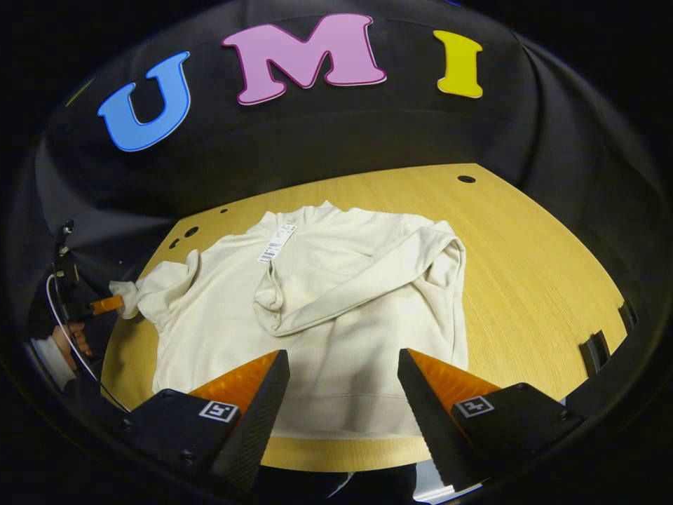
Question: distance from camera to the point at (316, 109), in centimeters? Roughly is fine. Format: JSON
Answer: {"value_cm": 46}

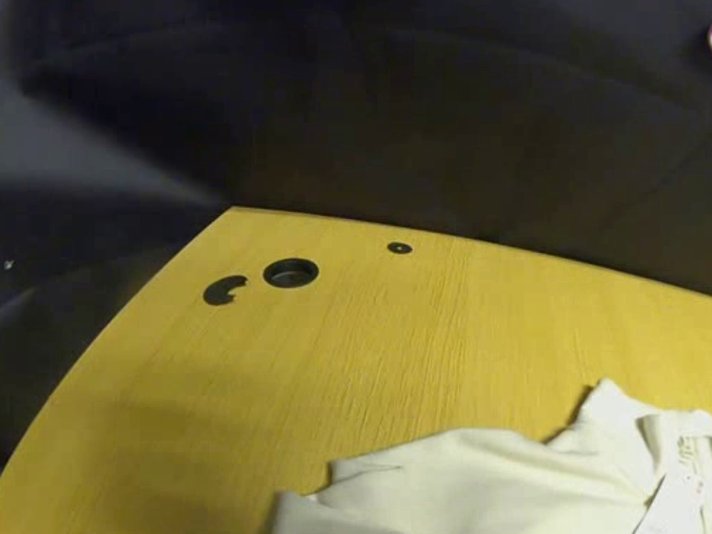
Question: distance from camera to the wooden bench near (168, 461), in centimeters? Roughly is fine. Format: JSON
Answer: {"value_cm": 27}

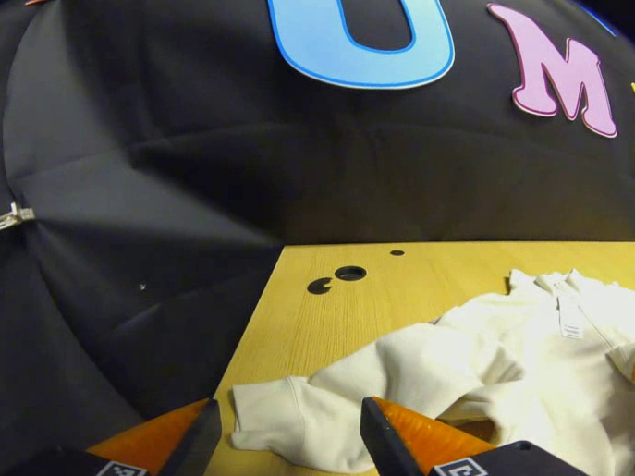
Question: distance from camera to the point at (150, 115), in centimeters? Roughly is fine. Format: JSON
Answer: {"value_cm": 40}

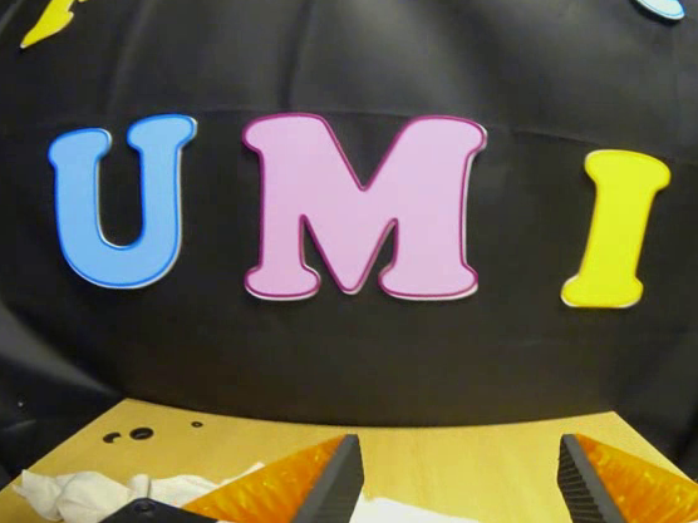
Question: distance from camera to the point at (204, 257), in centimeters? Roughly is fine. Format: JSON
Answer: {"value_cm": 65}

